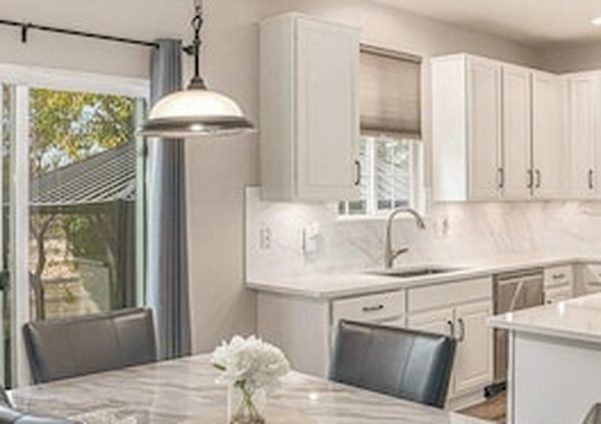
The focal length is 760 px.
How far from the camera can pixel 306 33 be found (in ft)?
13.8

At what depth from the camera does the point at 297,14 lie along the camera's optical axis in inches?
166

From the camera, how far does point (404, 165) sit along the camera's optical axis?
5345 mm

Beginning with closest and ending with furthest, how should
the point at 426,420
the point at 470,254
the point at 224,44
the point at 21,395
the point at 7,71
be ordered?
the point at 426,420 → the point at 21,395 → the point at 7,71 → the point at 224,44 → the point at 470,254

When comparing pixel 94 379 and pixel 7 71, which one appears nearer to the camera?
pixel 94 379

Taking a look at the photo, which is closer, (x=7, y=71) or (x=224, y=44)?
(x=7, y=71)

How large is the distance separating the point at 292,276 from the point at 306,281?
0.15 m

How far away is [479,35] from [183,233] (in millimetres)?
3190

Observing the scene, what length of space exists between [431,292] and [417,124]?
1357 mm

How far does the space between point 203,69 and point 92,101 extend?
2.11 ft

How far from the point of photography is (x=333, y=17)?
478 centimetres

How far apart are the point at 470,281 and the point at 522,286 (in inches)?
22.9

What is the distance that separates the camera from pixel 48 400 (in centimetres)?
234

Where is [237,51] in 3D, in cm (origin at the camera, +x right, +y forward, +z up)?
(-34, 426, 89)

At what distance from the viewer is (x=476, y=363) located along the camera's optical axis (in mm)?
4780

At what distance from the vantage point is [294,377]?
2.57 m

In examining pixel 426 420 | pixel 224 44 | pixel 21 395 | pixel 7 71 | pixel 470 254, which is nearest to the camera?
pixel 426 420

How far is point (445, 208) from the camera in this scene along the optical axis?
549 cm

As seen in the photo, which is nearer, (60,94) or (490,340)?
(60,94)

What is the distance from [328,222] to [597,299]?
1.78 meters

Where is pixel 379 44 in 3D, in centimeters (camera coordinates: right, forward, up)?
(54, 505, 112)

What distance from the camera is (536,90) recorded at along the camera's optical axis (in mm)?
5732

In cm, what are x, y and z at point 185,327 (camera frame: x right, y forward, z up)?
(-56, 381, -57)
